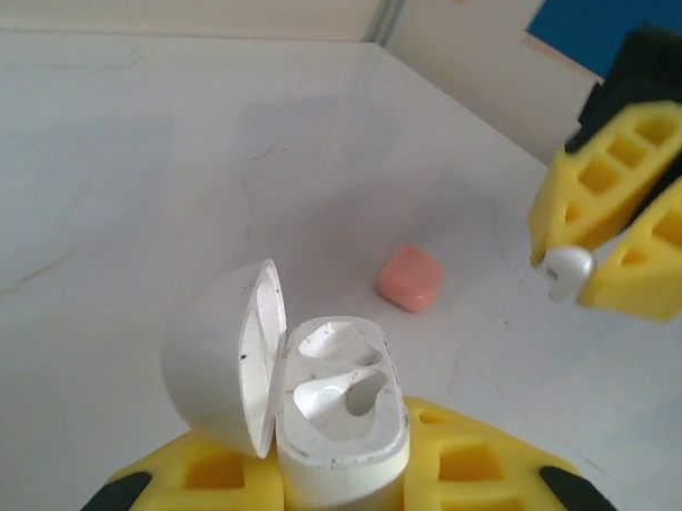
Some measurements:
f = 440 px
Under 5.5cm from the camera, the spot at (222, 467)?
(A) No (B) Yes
(A) No
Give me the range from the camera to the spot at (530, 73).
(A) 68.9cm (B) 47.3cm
(A) 68.9cm
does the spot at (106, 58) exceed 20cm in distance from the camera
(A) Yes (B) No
(A) Yes
